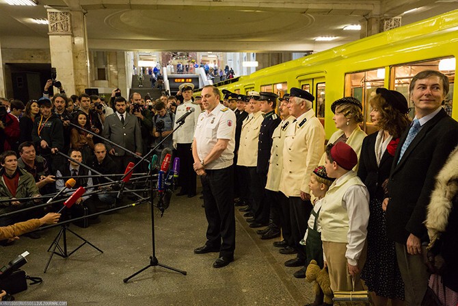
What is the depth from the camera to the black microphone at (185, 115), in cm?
362.1
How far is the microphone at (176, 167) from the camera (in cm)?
354.7
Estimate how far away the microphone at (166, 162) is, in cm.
330.9
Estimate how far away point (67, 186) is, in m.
3.023
